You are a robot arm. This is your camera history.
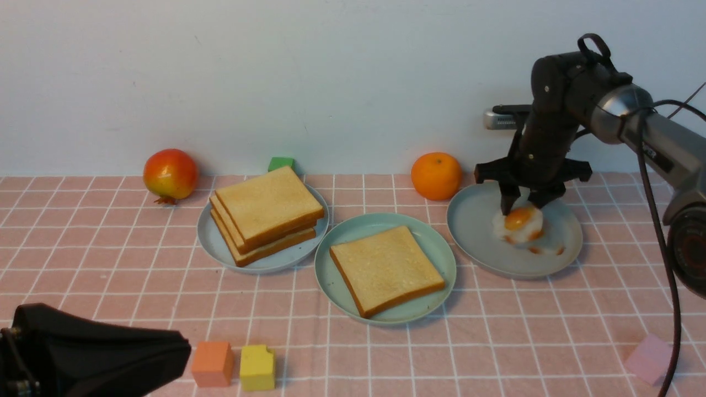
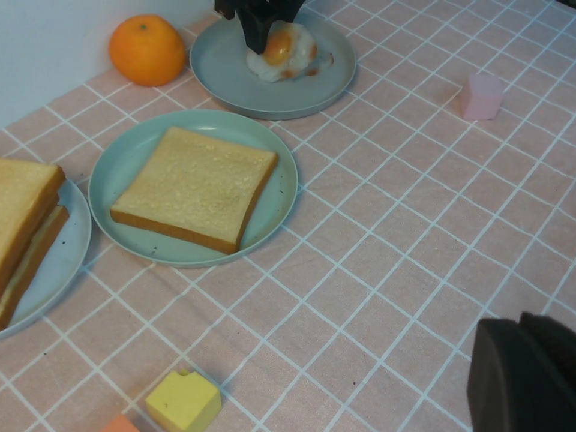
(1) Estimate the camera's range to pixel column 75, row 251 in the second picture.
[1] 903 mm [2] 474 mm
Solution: 2
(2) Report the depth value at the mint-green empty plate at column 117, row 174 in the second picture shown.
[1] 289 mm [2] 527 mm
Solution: 2
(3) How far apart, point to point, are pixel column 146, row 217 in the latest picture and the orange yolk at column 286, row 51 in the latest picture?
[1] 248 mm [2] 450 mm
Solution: 1
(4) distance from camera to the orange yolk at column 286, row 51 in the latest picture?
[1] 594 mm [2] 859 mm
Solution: 1
